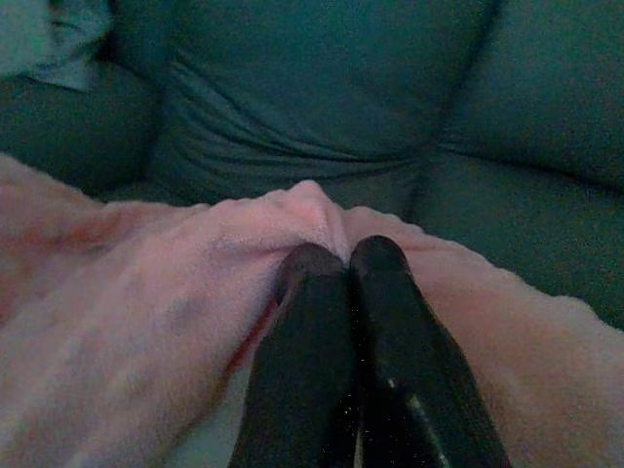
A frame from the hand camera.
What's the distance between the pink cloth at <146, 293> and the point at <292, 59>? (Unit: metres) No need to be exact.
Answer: roughly 0.58 m
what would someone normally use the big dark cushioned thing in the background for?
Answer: sitting or lounging on
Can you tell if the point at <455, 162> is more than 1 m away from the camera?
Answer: nope
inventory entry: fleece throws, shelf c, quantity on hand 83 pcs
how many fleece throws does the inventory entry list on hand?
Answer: 83 pcs
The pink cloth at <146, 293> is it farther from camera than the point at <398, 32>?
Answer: nope
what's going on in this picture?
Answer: two black gripper fingers are pressed against a fuzzy pink cloth that's bunched up at their tips, with a dark teal couch behind it.
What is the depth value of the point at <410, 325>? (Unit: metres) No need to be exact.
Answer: roughly 0.06 m
